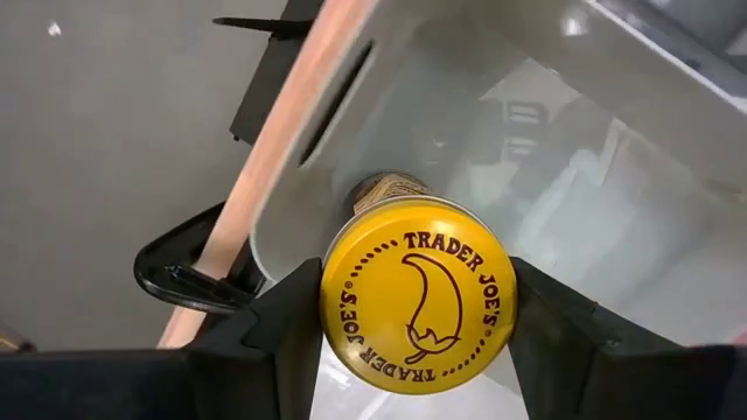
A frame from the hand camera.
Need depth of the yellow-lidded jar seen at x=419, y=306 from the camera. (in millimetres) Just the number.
83
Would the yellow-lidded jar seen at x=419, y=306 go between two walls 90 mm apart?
yes
